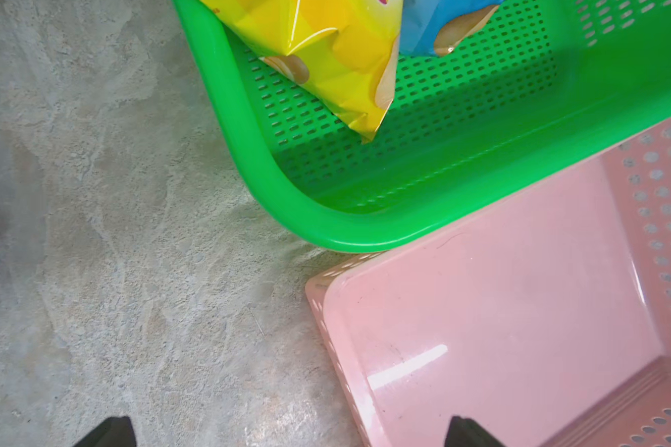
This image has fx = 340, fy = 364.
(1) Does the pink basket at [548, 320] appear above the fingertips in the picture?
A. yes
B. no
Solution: A
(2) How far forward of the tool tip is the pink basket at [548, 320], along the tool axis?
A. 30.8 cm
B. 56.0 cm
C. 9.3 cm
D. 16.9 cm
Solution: D
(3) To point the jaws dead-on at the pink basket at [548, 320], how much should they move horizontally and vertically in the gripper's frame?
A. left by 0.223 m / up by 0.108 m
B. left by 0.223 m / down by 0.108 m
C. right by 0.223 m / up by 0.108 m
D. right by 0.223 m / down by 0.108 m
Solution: D
